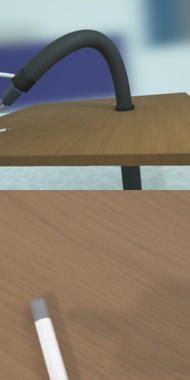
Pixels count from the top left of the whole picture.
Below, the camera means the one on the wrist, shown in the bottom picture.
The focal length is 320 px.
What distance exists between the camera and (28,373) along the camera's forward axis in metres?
0.18

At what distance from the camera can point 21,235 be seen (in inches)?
8.62

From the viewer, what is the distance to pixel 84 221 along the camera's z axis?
9.49 inches

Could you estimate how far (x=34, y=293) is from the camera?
0.668ft

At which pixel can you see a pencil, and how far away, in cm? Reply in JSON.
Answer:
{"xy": [55, 367], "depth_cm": 17.9}

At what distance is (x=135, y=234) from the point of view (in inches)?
9.86

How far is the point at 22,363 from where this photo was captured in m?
0.18

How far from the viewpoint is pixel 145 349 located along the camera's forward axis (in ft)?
0.69

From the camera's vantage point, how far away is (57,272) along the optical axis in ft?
0.71
